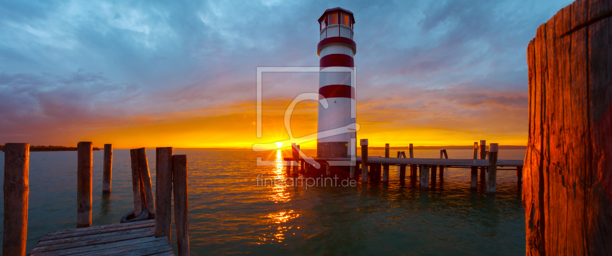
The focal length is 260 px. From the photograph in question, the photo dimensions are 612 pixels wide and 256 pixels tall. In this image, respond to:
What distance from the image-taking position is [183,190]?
17.4 ft

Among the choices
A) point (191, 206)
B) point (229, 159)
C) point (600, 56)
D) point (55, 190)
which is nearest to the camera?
point (600, 56)

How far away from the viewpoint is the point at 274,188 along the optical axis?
52.7 ft

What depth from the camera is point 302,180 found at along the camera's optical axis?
19.5m

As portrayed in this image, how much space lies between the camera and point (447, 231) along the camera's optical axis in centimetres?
802

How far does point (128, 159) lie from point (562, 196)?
67.7 meters

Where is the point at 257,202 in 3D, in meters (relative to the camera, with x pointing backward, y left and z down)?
(-12.04, 2.28, 3.54)

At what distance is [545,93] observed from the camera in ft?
4.28

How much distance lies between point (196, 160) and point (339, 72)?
149 ft

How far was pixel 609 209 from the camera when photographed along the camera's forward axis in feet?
3.54

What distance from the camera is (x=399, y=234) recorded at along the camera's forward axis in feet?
25.6

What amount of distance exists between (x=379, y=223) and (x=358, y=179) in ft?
35.2

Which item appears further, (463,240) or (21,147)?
(463,240)

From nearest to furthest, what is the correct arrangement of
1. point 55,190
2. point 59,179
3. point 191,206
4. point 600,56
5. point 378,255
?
point 600,56, point 378,255, point 191,206, point 55,190, point 59,179

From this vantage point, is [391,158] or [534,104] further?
[391,158]

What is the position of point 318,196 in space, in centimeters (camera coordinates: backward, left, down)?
(-1314, -64, 354)

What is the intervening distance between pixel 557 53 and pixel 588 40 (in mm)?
134

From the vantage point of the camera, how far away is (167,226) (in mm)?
5273

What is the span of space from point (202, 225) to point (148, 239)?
3964 mm

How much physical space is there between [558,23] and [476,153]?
22.2m

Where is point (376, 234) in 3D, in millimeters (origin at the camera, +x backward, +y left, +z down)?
(-7762, -2133, 3255)

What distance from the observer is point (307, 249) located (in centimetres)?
682

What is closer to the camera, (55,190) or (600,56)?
(600,56)
